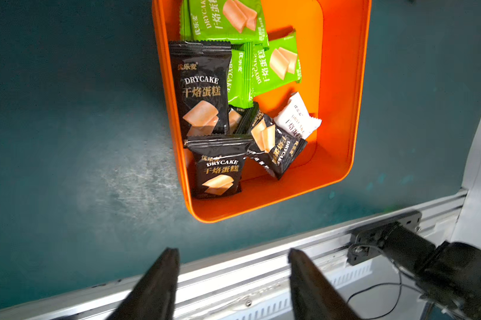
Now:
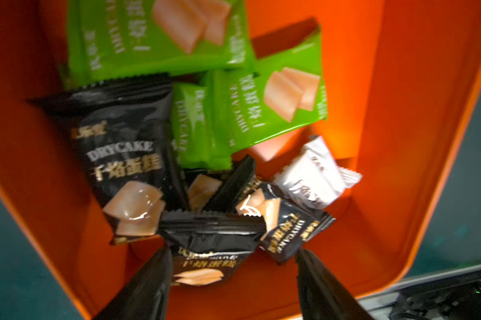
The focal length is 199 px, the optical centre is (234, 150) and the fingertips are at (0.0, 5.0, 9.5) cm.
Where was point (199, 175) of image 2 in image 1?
[231, 110]
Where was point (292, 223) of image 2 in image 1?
[283, 143]
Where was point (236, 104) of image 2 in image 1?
[255, 66]
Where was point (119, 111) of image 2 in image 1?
[204, 59]
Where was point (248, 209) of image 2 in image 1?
[257, 133]
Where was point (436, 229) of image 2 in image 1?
[366, 177]
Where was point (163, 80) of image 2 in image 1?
[227, 44]
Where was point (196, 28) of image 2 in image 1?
[242, 21]
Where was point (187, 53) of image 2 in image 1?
[239, 32]
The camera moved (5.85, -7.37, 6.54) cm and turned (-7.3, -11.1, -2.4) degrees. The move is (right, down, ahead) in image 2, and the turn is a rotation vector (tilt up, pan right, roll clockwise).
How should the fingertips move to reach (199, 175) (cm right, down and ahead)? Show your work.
Match in image 1: (231, 110)
Lens distortion: small
Corrected for the turn = (231, 110) rotated by (7.3, 11.1, 2.4) degrees = (273, 82)
Parallax in y = 82 − 175 = -93 px
Pixels from centre = 82 − 150 = -68 px
Depth = (focal length × move down − pixels from centre × move ahead) ÷ parallax = (199 × (-7.37) − (-68) × 6.54) ÷ (-93) = (-1466.63 − (-444.72)) ÷ (-93) = -1021.91 ÷ (-93) = 11.0 cm
Right of the camera = (x − centre x) × depth ÷ focal length = (199 − 234) × 11.0 ÷ 199 = -1.9 cm
Down from the camera = (y − centre y) × depth ÷ focal length = (175 − 150) × 11.0 ÷ 199 = 1.4 cm
From the fingertips = (right, down, depth) − fingertips = (-1.9, 1.4, 11.0) − (0.0, 5.0, 9.5) = (-1.9, -3.6, 1.5) cm
Between the fingers? no
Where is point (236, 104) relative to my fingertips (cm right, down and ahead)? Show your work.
Match in image 1: (255, 66)
Lens distortion: small, but non-square pixels can throw off triangulation
Depth by eye ≈ 10.6 cm
Right of the camera ≈ 0.1 cm
Down from the camera ≈ -2.3 cm
From the fingertips = (right, down, depth) − fingertips = (0.1, -2.3, 10.6) − (0.0, 5.0, 9.5) = (0.1, -7.3, 1.1) cm
Between the fingers? no
